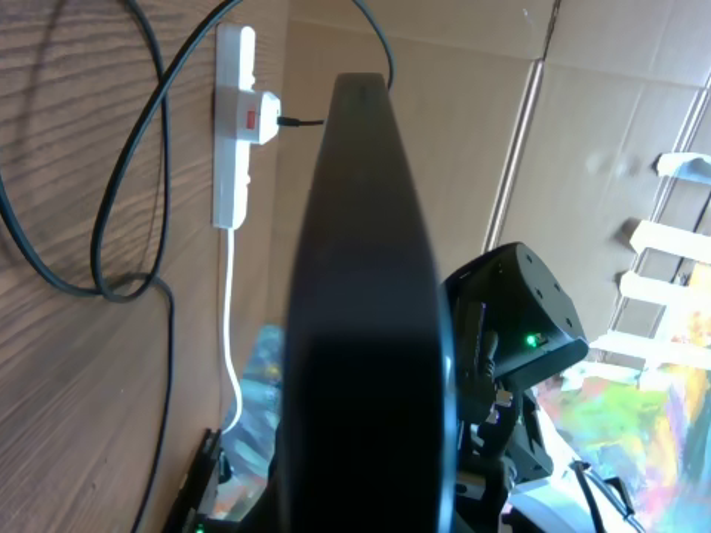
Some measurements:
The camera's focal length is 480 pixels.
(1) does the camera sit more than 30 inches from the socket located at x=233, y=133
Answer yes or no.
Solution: no
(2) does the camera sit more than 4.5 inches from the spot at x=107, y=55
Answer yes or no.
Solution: yes
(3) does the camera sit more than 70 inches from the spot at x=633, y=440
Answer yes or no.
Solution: no
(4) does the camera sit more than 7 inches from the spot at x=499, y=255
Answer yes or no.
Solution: yes
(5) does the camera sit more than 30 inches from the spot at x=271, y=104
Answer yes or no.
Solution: no
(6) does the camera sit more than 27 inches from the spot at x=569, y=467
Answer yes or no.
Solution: no
